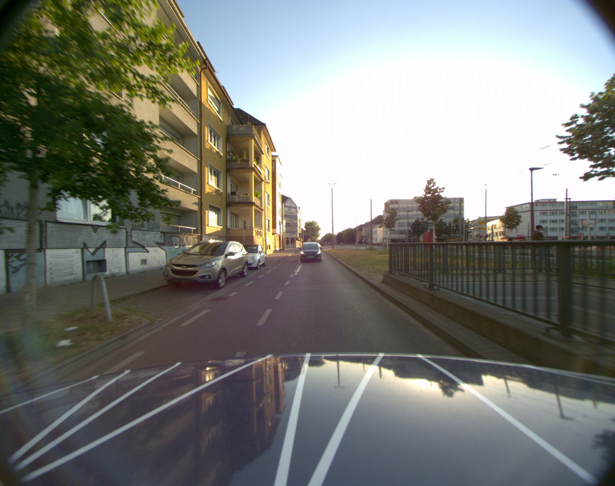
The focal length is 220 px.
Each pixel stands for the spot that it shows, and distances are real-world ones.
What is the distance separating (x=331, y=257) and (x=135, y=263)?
1663 cm

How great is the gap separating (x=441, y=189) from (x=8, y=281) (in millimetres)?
21253

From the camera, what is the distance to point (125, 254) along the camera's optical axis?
9.60 metres

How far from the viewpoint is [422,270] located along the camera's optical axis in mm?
4927

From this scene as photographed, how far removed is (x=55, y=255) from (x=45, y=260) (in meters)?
0.30

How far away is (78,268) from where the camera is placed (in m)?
7.65

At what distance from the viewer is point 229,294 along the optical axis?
24.4 feet

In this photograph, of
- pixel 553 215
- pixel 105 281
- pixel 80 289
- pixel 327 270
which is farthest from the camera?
pixel 553 215

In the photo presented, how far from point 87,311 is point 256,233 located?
18.1 metres

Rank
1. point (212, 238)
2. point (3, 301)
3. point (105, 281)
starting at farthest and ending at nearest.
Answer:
1. point (212, 238)
2. point (105, 281)
3. point (3, 301)

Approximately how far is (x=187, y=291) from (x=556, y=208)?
379 ft

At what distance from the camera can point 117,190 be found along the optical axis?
13.9ft

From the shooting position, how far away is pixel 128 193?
376cm

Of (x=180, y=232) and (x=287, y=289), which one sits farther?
(x=180, y=232)

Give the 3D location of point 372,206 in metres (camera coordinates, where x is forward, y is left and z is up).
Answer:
(34.77, -10.25, 6.28)

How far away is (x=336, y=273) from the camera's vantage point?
37.9ft

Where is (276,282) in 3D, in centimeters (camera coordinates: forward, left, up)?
(951, 143, -162)

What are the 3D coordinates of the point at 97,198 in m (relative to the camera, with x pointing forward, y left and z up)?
(3.22, 3.15, 0.70)

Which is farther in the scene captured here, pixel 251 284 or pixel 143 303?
pixel 251 284

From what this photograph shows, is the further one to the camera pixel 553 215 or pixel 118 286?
pixel 553 215

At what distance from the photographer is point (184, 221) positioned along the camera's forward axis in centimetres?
1565

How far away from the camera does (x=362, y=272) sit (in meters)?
11.2

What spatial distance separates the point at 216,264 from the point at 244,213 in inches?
733
